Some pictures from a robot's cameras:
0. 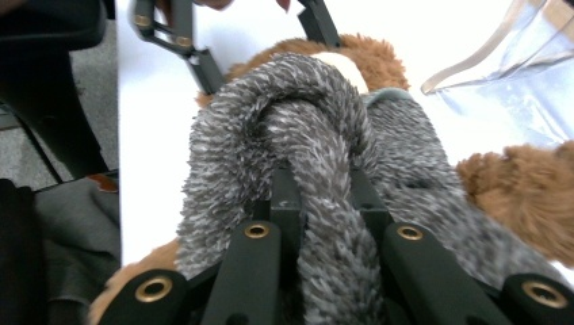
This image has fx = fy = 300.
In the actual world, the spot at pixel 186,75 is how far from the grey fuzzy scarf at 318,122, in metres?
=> 0.251 metres
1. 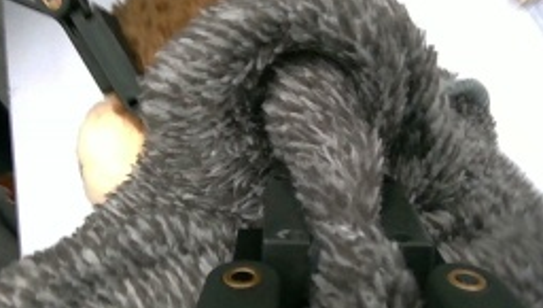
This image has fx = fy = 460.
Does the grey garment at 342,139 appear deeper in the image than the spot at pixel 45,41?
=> No
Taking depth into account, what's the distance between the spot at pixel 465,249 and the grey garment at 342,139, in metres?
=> 0.035 metres
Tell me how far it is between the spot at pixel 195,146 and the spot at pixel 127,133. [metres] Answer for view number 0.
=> 0.210 metres
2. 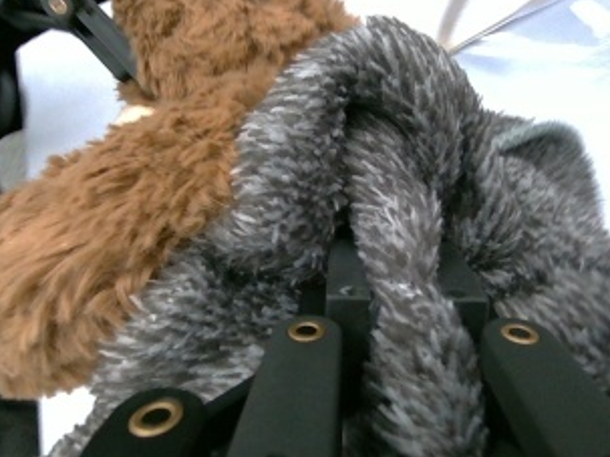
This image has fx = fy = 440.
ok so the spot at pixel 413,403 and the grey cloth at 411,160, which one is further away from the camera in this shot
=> The grey cloth at 411,160
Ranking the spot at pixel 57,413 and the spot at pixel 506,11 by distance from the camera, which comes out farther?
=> The spot at pixel 506,11
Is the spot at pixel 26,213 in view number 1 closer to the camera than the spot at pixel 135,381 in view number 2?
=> No
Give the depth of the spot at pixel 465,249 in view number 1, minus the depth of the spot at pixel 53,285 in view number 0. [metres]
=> -0.152 metres
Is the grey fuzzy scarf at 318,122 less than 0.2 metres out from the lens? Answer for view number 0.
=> Yes
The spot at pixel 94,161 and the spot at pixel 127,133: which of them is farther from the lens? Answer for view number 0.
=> The spot at pixel 94,161
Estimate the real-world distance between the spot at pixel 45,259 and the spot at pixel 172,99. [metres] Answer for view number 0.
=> 0.178 metres
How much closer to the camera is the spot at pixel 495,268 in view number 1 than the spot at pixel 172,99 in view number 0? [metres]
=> 0.199 metres
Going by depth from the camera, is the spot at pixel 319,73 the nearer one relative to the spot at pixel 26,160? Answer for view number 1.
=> Yes
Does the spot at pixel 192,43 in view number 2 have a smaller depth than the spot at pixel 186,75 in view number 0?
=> Yes
